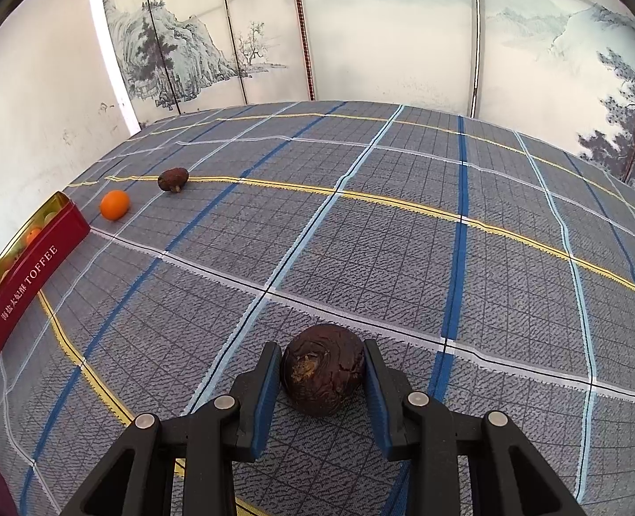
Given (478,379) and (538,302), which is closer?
(478,379)

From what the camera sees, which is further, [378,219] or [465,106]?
[465,106]

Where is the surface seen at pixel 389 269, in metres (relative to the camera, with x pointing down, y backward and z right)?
(0.007, -0.159, 0.043)

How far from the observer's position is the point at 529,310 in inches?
4.91

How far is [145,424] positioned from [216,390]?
0.063 metres

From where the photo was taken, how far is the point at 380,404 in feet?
0.240

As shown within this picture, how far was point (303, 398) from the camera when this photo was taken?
9.4cm

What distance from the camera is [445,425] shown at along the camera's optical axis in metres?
0.058

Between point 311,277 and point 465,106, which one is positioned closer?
point 311,277

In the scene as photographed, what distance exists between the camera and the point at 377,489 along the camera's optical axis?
7.8cm

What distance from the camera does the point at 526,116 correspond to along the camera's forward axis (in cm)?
48.7

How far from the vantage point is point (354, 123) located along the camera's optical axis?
0.352 meters

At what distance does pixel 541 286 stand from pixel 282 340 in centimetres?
16.8

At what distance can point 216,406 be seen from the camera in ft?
0.229

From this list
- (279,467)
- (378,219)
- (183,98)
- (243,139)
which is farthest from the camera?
(183,98)

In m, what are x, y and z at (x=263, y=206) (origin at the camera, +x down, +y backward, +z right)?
(-0.043, -0.221, -0.044)

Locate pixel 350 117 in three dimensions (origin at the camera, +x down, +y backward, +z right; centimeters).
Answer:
(-21.4, -37.4, 5.0)

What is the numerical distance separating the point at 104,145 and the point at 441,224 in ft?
6.746

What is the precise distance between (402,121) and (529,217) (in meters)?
0.242

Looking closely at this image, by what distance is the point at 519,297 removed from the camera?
0.133 m

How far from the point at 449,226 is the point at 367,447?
15.5cm

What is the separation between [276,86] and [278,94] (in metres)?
0.035

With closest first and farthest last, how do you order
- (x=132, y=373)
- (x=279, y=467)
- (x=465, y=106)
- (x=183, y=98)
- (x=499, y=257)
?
(x=279, y=467) < (x=132, y=373) < (x=499, y=257) < (x=465, y=106) < (x=183, y=98)
